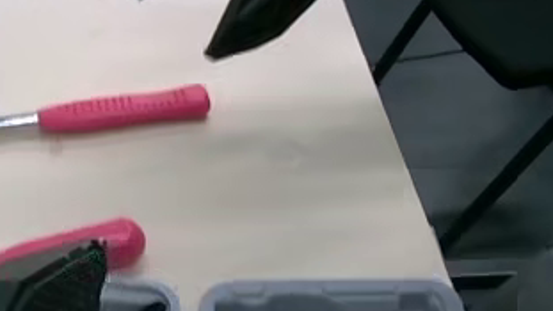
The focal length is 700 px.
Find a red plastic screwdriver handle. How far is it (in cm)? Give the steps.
Location: (180, 103)
Endpoints: (40, 120), (208, 100)
Apparent span = sqrt((208 - 40)**2 + (120 - 100)**2) = 169 px
Real span ~ 9.7 cm
Distance from the camera = focal length * real span / apparent span = 700 * 9.7 / 169 = 40.2 cm
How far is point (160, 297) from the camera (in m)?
0.312
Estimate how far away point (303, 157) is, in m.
0.405
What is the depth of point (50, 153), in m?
0.399
